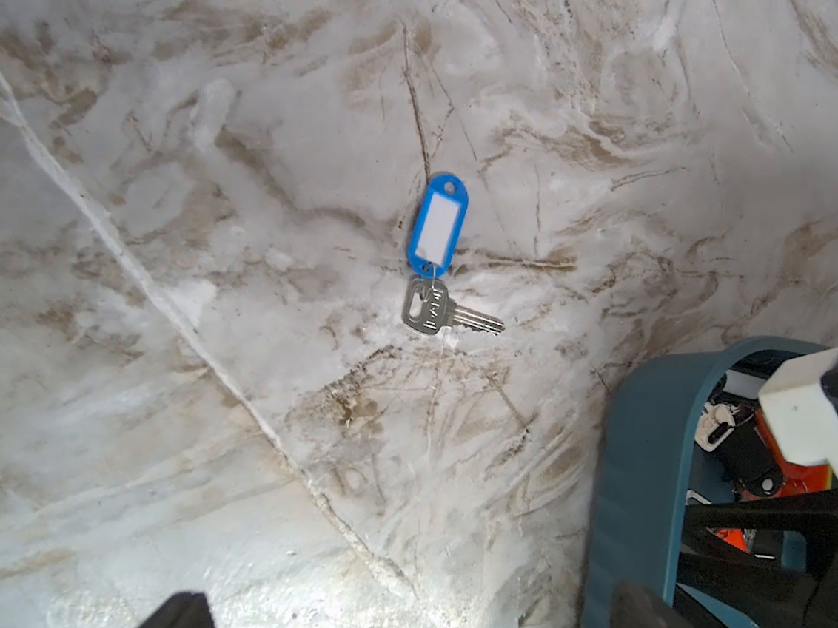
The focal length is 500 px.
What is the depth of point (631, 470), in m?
0.232
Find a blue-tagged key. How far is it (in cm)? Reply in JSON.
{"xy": [443, 206], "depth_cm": 23.3}
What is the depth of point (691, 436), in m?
0.202
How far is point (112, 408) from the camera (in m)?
0.195
